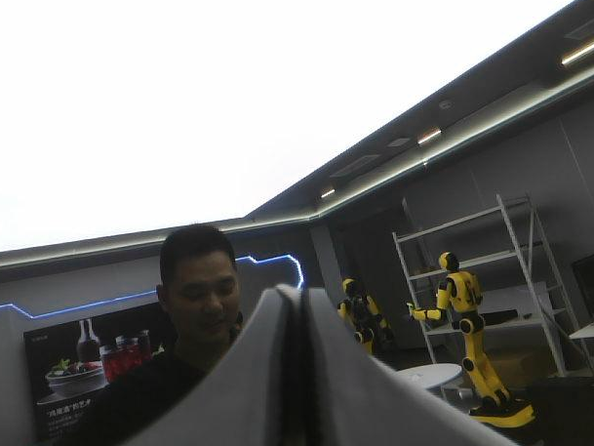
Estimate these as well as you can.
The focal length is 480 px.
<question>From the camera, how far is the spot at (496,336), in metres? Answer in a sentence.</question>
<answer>Along the camera's viewing axis, the spot at (496,336) is 4.438m out.</answer>
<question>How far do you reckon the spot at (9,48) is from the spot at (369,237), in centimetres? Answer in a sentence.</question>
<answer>Going straight from the spot at (9,48) to the spot at (369,237) covers 410.7cm.</answer>
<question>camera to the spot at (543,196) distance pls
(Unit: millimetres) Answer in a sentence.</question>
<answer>In camera coordinates, the spot at (543,196) has a depth of 4138mm.</answer>
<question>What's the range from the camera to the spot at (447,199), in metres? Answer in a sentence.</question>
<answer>The camera is separated from the spot at (447,199) by 4.762m.</answer>
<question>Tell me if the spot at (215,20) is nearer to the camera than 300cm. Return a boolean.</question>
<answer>true</answer>
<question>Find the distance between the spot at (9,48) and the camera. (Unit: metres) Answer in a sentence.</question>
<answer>The depth of the spot at (9,48) is 1.764m.</answer>
